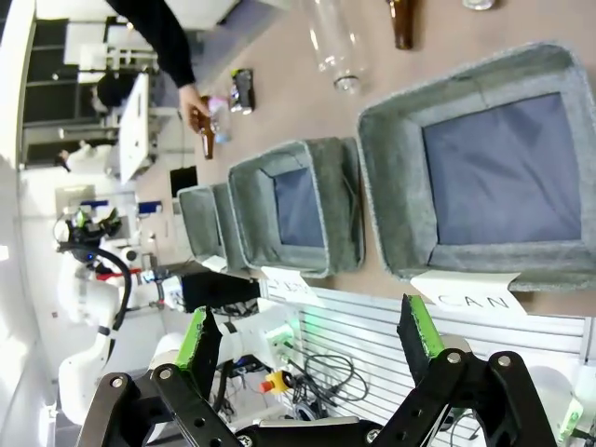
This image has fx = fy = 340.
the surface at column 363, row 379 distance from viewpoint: 78.2 centimetres
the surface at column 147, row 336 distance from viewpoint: 460.2 centimetres
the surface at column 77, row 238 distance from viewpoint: 69.5 centimetres
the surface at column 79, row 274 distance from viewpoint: 77.9 centimetres
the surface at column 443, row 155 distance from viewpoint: 41.5 centimetres
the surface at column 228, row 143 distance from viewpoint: 92.8 centimetres
